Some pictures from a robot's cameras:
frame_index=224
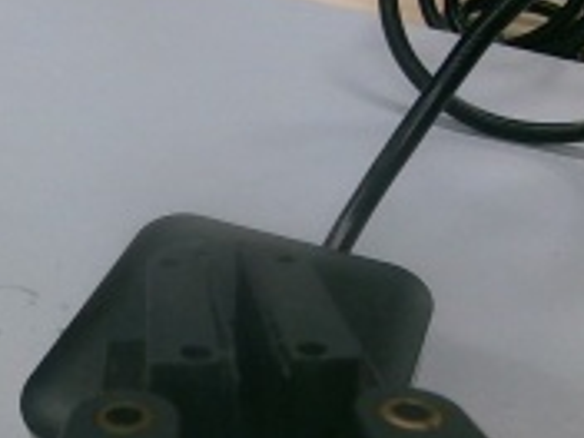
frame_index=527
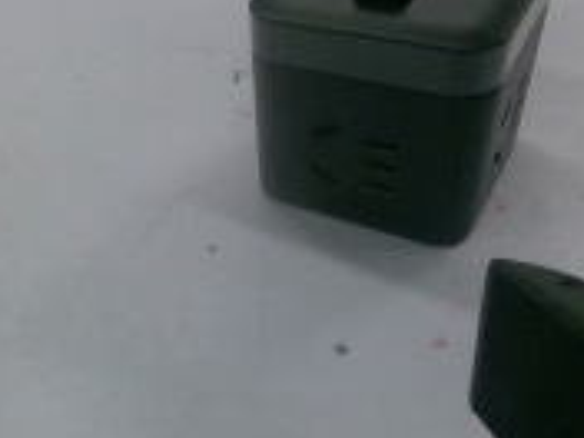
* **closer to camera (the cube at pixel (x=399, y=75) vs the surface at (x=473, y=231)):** the cube at pixel (x=399, y=75)
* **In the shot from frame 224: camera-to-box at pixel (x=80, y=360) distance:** 11.8 cm
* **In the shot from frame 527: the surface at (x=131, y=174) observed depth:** 21.9 cm
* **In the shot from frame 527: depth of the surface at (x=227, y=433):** 15.2 cm
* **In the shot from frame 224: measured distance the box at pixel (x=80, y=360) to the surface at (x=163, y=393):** 4.8 cm
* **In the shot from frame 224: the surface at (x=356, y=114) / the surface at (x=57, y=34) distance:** 15.1 cm
